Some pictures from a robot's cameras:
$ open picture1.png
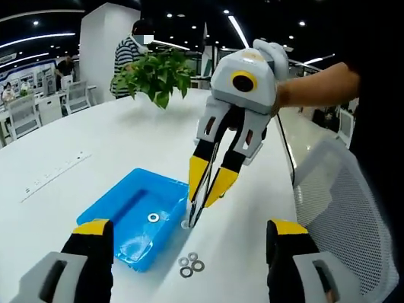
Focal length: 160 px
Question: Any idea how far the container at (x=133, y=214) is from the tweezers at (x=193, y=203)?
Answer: 156 mm

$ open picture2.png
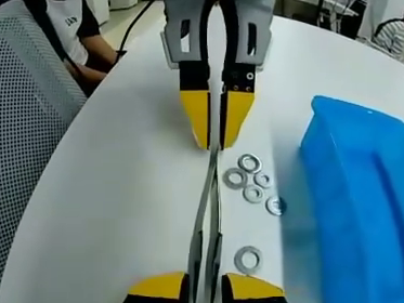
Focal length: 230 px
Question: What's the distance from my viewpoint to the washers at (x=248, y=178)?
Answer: 175 mm

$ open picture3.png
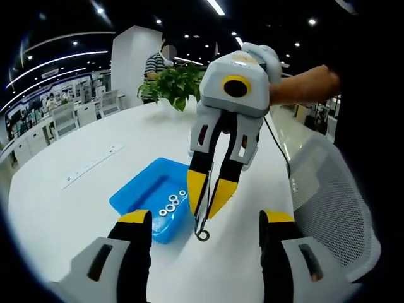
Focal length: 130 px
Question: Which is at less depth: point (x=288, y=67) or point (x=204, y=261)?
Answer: point (x=204, y=261)

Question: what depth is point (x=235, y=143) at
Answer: 147 mm

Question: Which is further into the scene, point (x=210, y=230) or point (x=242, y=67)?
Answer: point (x=210, y=230)

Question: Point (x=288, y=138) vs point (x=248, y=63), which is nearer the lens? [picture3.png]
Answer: point (x=248, y=63)

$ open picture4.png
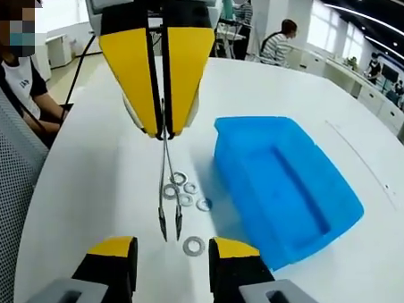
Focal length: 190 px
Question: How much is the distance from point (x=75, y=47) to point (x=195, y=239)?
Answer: 4825 mm

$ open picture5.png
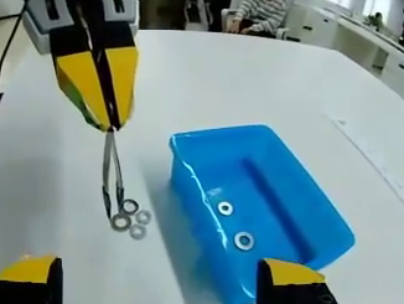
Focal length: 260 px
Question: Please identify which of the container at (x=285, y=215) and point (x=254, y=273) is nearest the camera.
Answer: point (x=254, y=273)

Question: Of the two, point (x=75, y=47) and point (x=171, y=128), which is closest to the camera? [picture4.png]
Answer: point (x=171, y=128)

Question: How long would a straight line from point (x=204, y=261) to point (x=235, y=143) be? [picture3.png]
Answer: 185 mm

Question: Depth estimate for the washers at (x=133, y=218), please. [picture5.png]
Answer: 234 mm

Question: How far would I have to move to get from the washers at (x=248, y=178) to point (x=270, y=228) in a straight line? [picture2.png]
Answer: 45 mm

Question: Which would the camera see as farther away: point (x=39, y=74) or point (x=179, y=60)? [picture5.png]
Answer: point (x=179, y=60)

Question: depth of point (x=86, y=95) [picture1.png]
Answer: 2131 mm

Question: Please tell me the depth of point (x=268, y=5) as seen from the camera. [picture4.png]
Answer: 3232 mm

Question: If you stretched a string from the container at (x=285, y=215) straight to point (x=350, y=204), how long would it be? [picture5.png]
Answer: 115 mm

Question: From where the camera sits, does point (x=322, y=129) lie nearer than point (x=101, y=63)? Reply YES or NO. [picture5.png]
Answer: NO

